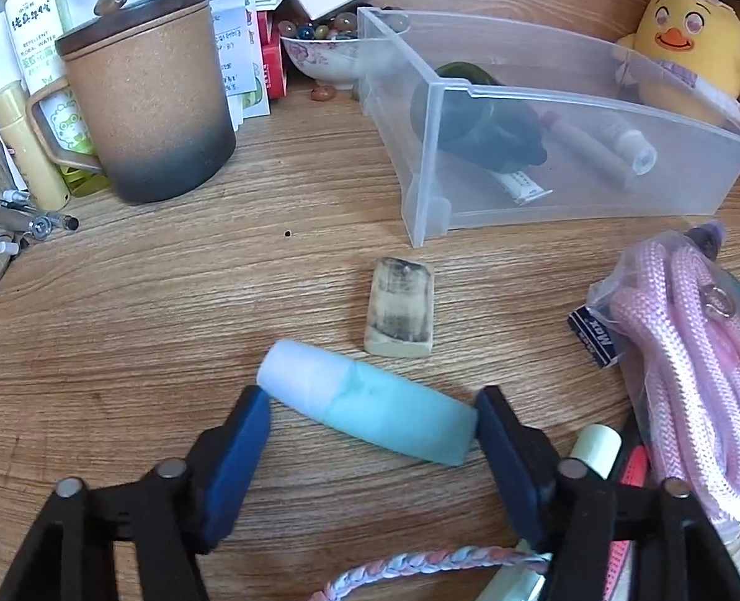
Judging by depth only, is pixel column 375, row 506 nearer to the viewer than the tabletop at column 187, row 299? Return a boolean.
=> true
Distance from camera: which is greater, the blue tube at column 366, row 411 or pixel column 200, row 8? Use a full sentence.
=> Ranking the blue tube at column 366, row 411 and pixel column 200, row 8 by depth, the farther comes out as pixel column 200, row 8.
How far off is pixel column 247, row 107 from whoever took this picture? Use a full sentence.
=> Pixel column 247, row 107 has a depth from the camera of 25.1cm.
Given 7.9cm, is pixel column 466, row 233 nearer the camera than that? Return a boolean.
=> false
farther from camera: pixel column 422, row 398 or pixel column 255, row 112? Use a full sentence.
=> Of pixel column 422, row 398 and pixel column 255, row 112, the camera is farther from pixel column 255, row 112.
If I'm looking through this camera, how far away is pixel column 497, row 374? Use a full sentence.
=> The range from the camera to pixel column 497, row 374 is 13.3cm.
